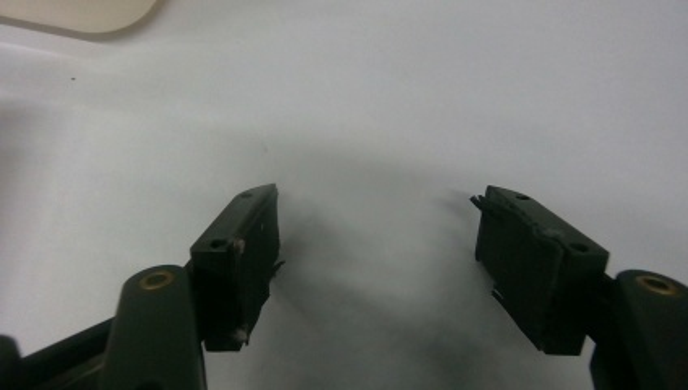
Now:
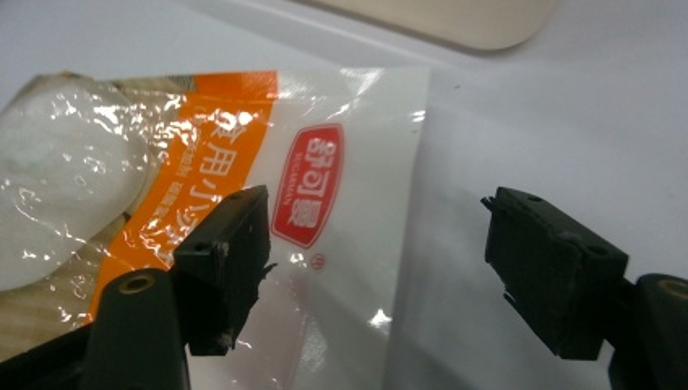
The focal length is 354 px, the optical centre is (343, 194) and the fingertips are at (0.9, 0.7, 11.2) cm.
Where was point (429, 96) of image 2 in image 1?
[36, 94]
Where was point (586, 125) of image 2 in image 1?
[205, 97]
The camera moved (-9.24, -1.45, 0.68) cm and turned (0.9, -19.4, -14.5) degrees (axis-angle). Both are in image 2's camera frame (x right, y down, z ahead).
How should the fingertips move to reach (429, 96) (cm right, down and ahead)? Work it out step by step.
Same point in image 1: (36, 94)
Lens distortion: small
With the camera's turn undone = (36, 94) rotated by (-0.9, 19.4, 14.5) degrees = (229, 70)
Disparity in x = 229 - 429 = -200 px
Pixels from centre = 229 - 343 = -114 px
Depth = (focal length * move right - pixels from centre * move ahead) / disparity = (354 * (-9.24) - (-114) * 0.68) / (-200) = (-3270.96 - (-77.52)) / (-200) = -3193.44 / (-200) = 16.0 cm
Right of the camera = (x - centre x) * depth / focal length = (429 - 343) * 16.0 / 354 = 3.9 cm
Down from the camera = (y - centre y) * depth / focal length = (96 - 194) * 16.0 / 354 = -4.4 cm
Offset = (right, down, depth) - fingertips = (3.9, -4.4, 16.0) - (0.9, 0.7, 11.2) = (3.0, -5.1, 4.8) cm
Is that point where the fingertips would close? no
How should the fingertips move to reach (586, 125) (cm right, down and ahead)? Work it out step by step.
Same point in image 1: (205, 97)
Lens distortion: small
With the camera's turn undone = (205, 97) rotated by (-0.9, 19.4, 14.5) degrees = (356, 93)
Disparity in x = 356 - 586 = -230 px
Pixels from centre = 356 - 343 = 13 px
Depth = (focal length * move right - pixels from centre * move ahead) / disparity = (354 * (-9.24) - 13 * 0.68) / (-230) = (-3270.96 - 8.84) / (-230) = -3279.8 / (-230) = 14.3 cm
Right of the camera = (x - centre x) * depth / focal length = (586 - 343) * 14.3 / 354 = 9.8 cm
Down from the camera = (y - centre y) * depth / focal length = (125 - 194) * 14.3 / 354 = -2.8 cm
Offset = (right, down, depth) - fingertips = (9.8, -2.8, 14.3) - (0.9, 0.7, 11.2) = (8.9, -3.5, 3.1) cm
Is that point where the fingertips would close? no
